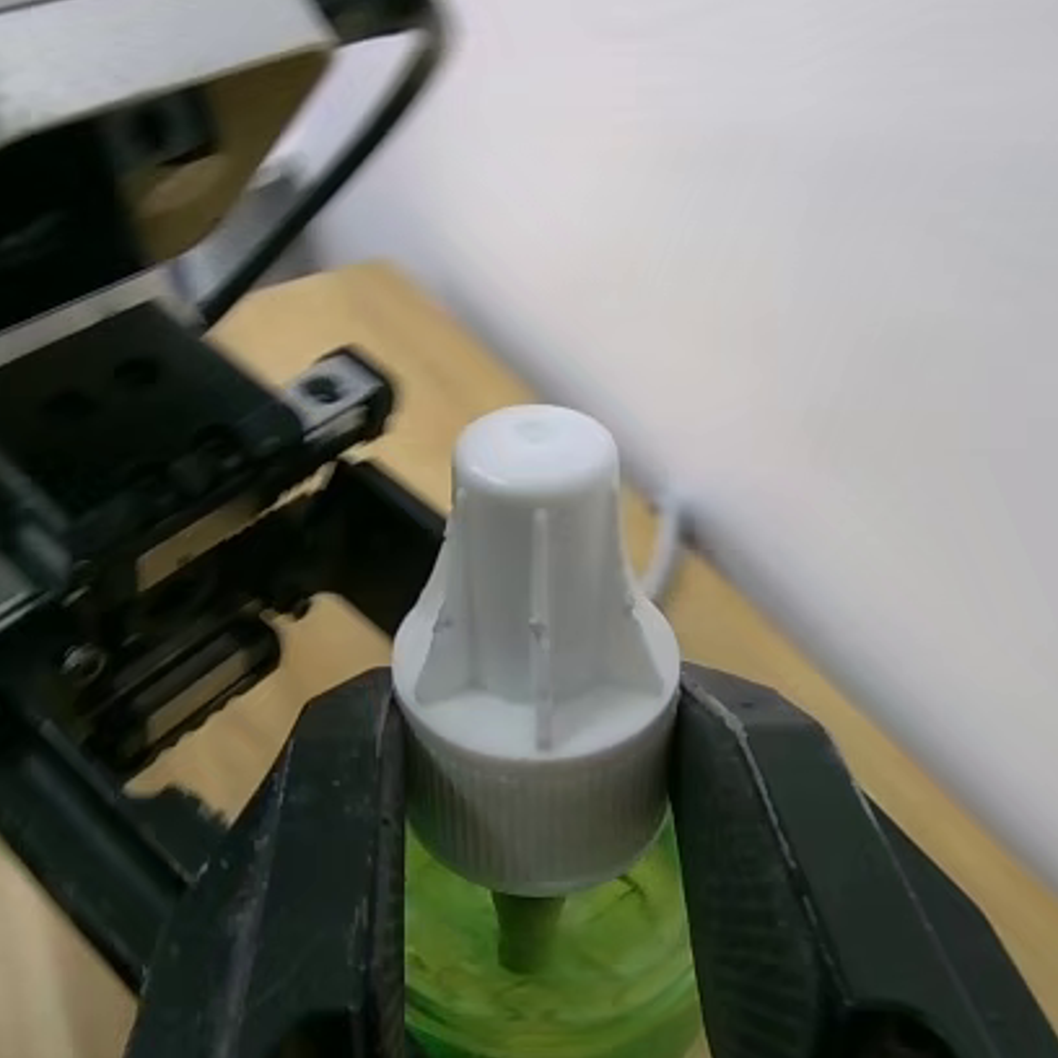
What does the white cap measure across? No need to be exact.
25 mm
Find the real distance, not the image one, between the bottle at pixel (553, 999) and the white cap at pixel (535, 657). No need to be exact.
42 mm
How long is the white cap, measured along its longest visible side? No need to be exact.
43 mm
which of the bottle and the white cap does the camera see from farther away
the bottle
